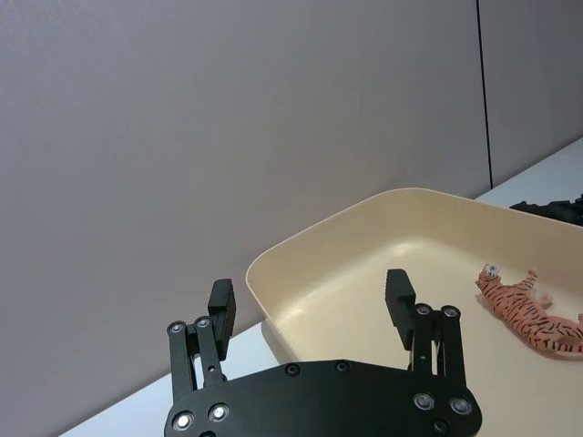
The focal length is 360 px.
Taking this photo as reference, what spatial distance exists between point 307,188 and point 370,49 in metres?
0.170

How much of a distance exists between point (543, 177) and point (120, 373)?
0.638 m

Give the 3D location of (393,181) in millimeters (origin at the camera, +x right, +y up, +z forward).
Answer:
(135, 50, 470)

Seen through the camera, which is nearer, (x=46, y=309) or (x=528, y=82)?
(x=46, y=309)

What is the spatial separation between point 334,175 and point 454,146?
202mm

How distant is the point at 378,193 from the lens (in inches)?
18.25

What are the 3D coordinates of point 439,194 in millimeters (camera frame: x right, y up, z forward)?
(172, 30, 413)

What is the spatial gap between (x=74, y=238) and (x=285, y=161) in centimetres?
21.6

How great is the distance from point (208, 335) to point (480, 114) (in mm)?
516

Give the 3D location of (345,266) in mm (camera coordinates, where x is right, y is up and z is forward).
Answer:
(66, -56, 435)

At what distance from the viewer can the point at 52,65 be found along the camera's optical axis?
0.271 meters

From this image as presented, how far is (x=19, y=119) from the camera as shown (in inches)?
10.68

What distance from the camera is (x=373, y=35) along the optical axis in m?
0.397

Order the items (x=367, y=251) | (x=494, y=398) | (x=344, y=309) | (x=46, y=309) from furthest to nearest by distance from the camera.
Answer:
(x=367, y=251) → (x=344, y=309) → (x=46, y=309) → (x=494, y=398)

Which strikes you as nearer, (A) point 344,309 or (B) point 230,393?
(B) point 230,393

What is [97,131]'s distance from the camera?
29.8cm

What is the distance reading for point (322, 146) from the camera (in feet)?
1.332

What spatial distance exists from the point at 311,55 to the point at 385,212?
0.204m

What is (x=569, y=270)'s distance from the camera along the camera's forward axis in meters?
0.315

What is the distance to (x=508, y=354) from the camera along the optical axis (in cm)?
30.3

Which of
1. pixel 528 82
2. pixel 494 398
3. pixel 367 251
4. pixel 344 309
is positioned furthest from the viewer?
pixel 528 82

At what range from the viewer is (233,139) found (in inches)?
14.01

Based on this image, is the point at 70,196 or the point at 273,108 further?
the point at 273,108
